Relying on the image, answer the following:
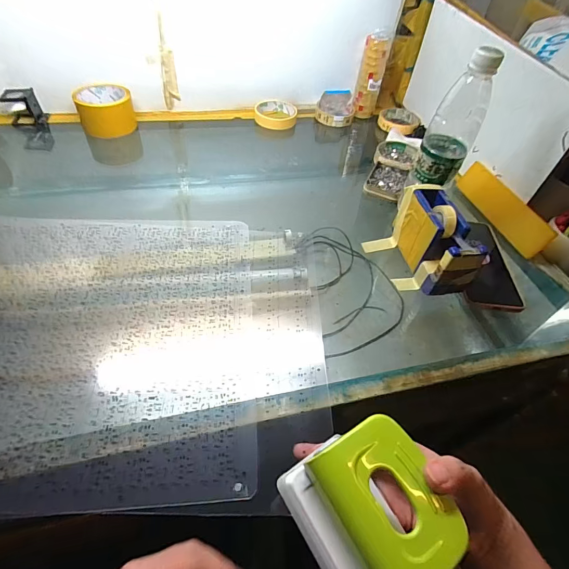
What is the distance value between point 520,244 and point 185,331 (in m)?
0.50

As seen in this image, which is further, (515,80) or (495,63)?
(515,80)

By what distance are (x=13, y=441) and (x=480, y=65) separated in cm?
60.5

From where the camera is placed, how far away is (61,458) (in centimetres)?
29.9

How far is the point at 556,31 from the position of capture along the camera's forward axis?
55.8cm

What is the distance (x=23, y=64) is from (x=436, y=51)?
76.8cm

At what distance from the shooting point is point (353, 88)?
76.4cm

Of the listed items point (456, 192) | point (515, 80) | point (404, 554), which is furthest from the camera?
point (456, 192)

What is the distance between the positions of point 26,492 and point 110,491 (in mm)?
65

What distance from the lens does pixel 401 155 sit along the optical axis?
672 millimetres

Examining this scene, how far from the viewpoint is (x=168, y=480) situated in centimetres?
29.4

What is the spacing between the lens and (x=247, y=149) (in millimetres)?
865

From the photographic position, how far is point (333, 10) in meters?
0.68

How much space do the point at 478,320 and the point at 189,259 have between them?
52.1cm

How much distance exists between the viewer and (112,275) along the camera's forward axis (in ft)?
1.41

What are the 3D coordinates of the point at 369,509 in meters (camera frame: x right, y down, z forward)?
(0.054, 0.143, 0.225)

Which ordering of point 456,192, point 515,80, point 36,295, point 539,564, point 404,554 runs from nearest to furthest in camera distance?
point 404,554 < point 539,564 < point 36,295 < point 515,80 < point 456,192

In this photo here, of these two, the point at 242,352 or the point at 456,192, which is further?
the point at 456,192

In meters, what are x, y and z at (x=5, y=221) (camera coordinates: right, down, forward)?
(-0.375, -0.084, 0.476)

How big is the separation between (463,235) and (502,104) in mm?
291

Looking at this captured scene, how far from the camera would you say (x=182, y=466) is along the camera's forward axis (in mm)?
301

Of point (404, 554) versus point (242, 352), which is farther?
point (242, 352)

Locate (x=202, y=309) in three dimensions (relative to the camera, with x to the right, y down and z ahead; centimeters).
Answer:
(-9.5, 2.9, 40.9)
